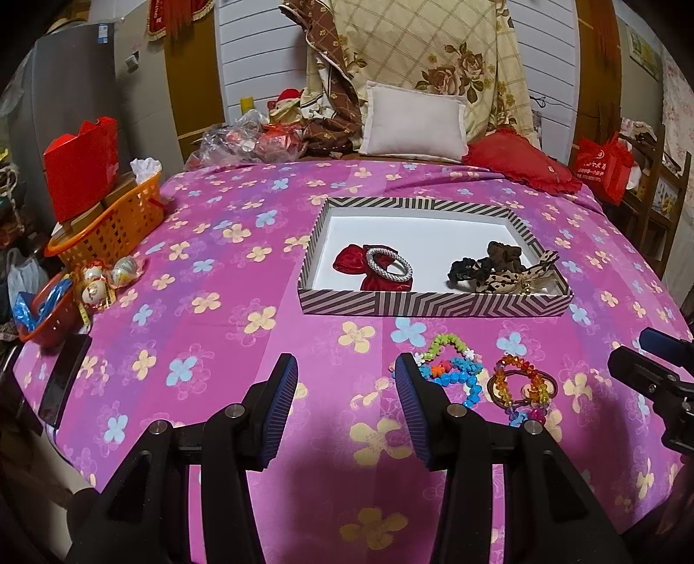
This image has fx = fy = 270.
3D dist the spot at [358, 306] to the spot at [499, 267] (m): 0.194
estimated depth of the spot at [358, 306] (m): 0.263
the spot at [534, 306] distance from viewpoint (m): 0.245
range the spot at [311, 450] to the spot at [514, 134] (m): 1.109
